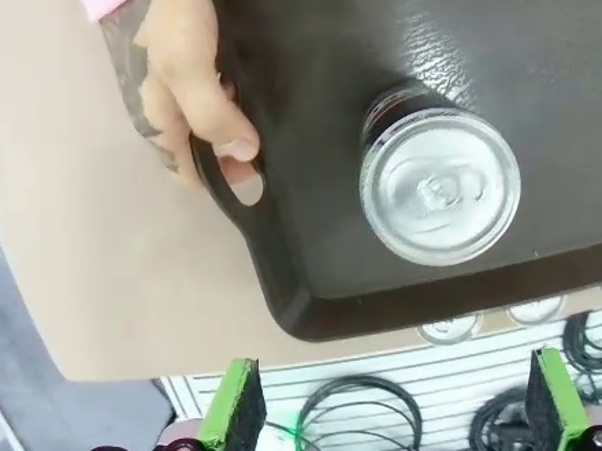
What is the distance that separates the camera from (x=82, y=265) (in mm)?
561

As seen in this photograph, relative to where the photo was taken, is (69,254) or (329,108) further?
(69,254)

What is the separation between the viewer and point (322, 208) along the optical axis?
13.44 inches

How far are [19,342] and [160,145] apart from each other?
1.998 m

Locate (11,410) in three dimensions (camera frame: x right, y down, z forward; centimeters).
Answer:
(-141.1, 90.4, 201.2)

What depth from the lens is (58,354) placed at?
0.626 metres

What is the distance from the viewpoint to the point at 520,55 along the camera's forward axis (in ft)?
0.923

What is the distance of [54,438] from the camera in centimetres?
202.7

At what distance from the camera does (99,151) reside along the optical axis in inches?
19.92

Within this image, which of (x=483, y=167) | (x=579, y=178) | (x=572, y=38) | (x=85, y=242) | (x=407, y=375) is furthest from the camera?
(x=407, y=375)

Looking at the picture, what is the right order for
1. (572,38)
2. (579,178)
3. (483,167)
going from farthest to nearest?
(579,178) > (572,38) > (483,167)

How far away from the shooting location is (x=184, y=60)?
0.224 meters

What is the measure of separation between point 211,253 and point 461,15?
1.178 ft

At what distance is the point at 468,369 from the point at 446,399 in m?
0.067

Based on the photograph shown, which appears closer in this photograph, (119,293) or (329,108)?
(329,108)

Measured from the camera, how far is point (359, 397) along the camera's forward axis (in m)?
0.749

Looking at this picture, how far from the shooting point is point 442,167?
15.1 centimetres

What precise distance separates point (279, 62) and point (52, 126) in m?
0.330

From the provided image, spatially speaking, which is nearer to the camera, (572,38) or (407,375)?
(572,38)

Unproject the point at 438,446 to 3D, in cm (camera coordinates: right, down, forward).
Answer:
(23.6, 38.5, 77.9)

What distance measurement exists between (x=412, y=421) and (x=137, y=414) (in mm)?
1477

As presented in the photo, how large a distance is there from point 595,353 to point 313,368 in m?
0.453

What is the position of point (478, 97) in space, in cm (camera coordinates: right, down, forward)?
(11.3, -8.2, 29.6)
